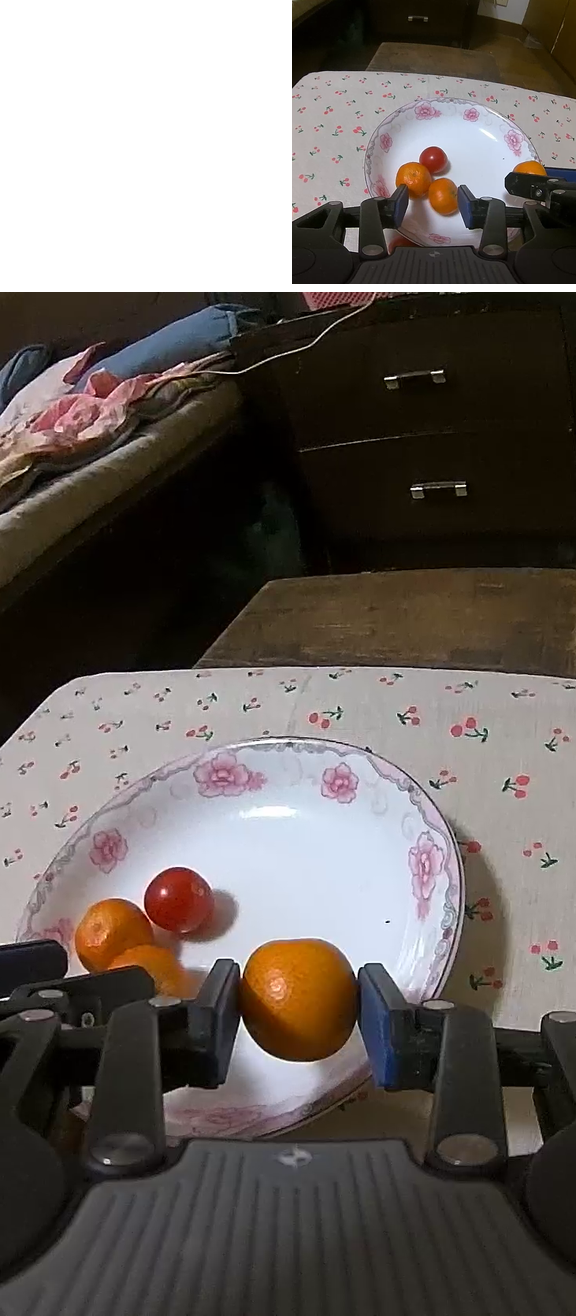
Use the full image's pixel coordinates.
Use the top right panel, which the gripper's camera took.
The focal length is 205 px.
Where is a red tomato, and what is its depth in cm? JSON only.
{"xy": [434, 159], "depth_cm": 20.4}
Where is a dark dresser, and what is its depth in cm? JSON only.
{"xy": [418, 1], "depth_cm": 77.6}
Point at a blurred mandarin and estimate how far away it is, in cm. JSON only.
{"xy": [443, 195], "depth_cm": 17.4}
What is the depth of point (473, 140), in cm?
25.2
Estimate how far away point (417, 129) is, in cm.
24.7
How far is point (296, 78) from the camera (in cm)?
37.8
